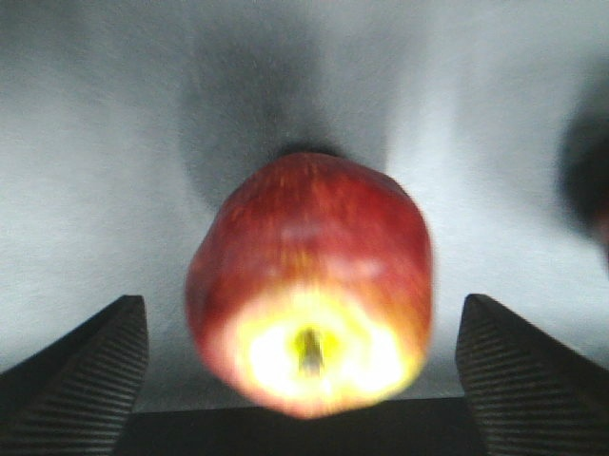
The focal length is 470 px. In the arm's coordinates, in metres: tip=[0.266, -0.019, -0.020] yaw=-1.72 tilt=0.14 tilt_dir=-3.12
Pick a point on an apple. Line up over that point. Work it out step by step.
Apple: pixel (309, 277)
Going straight down, the gripper lands at: (300, 332)
Gap right in the image ≈ 0.001 m
Gap up in the image ≈ 0.017 m
Image right, in the arm's axes = (cos(yaw), sin(yaw)) = (cos(-1.72), sin(-1.72)) = (-0.149, -0.989)
Image up, in the arm's axes = (-sin(yaw), cos(yaw)) = (0.989, -0.149)
Move = gap right × image right + gap up × image up = 0.001 × (-0.149, -0.989) + 0.017 × (0.989, -0.149) = (0.017, -0.004) m
Target = tip + move = (0.266, -0.019) + (0.017, -0.004) = (0.283, -0.023) m
Distance to move = √(0.017² + (-0.004)²) = 0.017 m
Lined up already (within 0.02 m)? 0.017 < 0.02, so yes
